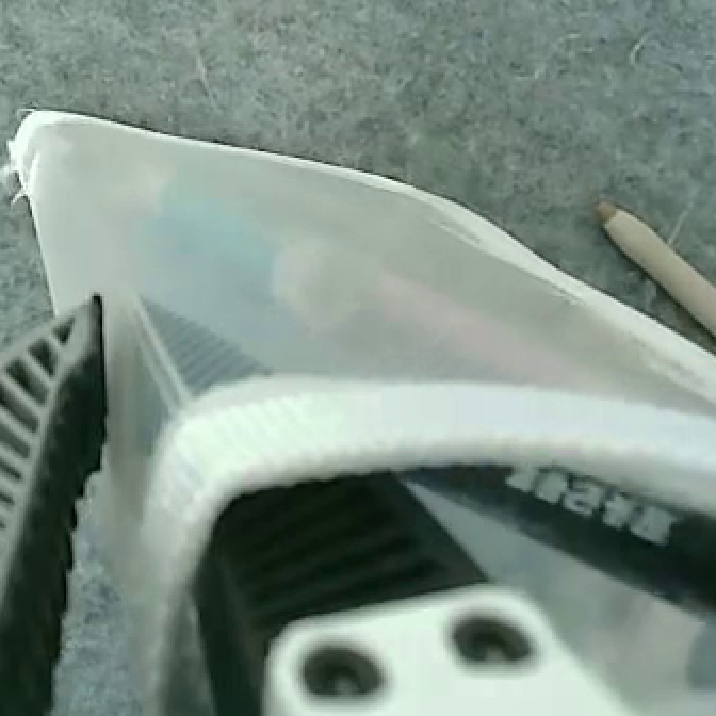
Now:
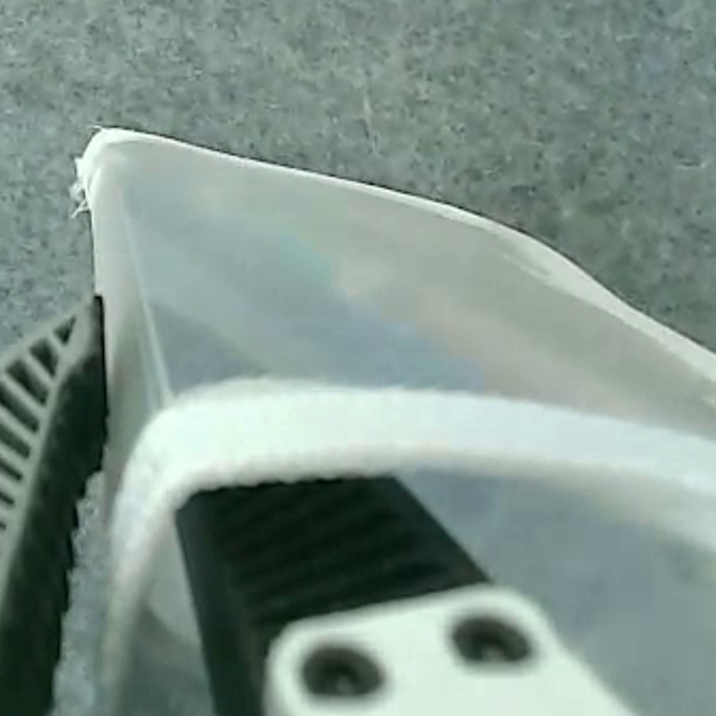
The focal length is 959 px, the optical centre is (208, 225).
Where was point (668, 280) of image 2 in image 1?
[519, 190]
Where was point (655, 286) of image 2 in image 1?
[507, 198]
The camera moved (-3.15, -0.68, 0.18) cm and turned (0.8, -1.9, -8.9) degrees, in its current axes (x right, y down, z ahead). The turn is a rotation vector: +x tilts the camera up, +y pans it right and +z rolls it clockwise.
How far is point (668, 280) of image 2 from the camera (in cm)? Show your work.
Same point in image 1: (519, 190)
Lens distortion: small
Without the rotation = (519, 190) rotated by (-0.8, 1.9, 8.9) degrees = (555, 255)
Disparity in x = 555 - 668 = -113 px
Pixels from centre = 555 - 208 = 347 px
Depth = (focal length · move right - pixels from centre · move ahead) / disparity = (959 · (-3.15) - 347 · 0.18) / (-113) = (-3020.85 - 62.46) / (-113) = -3083.31 / (-113) = 27.3 cm
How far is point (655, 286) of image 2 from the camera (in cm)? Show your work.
Same point in image 1: (507, 198)
Lens distortion: small
Without the rotation = (507, 198) rotated by (-0.8, 1.9, 8.9) degrees = (542, 261)
Disparity in x = 542 - 655 = -113 px
Pixels from centre = 542 - 208 = 334 px
Depth = (focal length · move right - pixels from centre · move ahead) / disparity = (959 · (-3.15) - 334 · 0.18) / (-113) = (-3020.85 - 60.12) / (-113) = -3080.97 / (-113) = 27.3 cm
